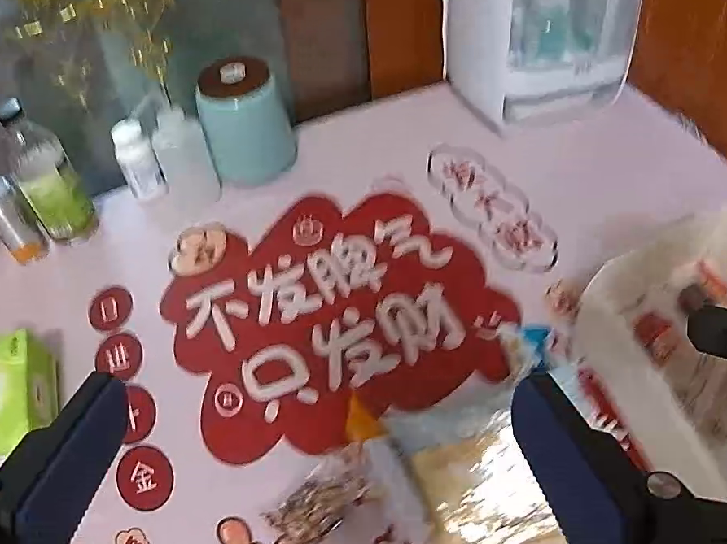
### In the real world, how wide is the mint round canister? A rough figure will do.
To grasp the mint round canister, the gripper must open about 10 cm.

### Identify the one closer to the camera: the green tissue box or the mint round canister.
Measured from the camera, the closer of the green tissue box and the mint round canister is the green tissue box.

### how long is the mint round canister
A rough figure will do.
The actual length of the mint round canister is close to 16 cm.

